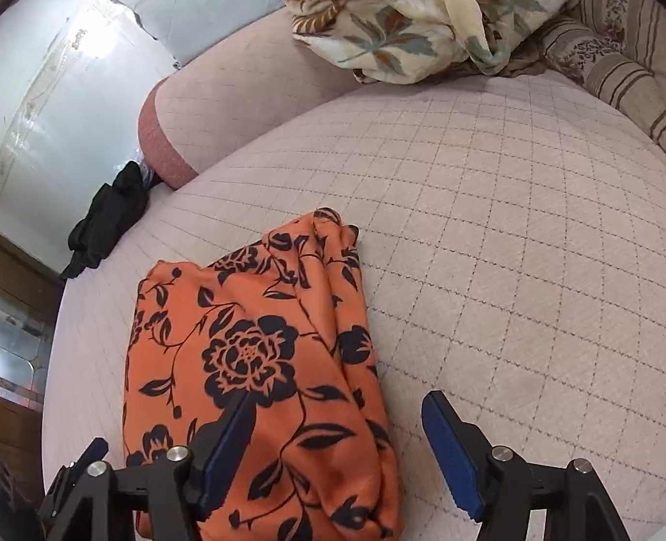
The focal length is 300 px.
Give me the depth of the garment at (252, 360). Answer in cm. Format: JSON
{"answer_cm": 18.8}
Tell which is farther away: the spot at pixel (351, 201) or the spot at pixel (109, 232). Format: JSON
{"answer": "spot at pixel (109, 232)"}
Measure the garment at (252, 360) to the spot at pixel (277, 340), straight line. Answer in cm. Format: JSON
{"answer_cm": 2.3}
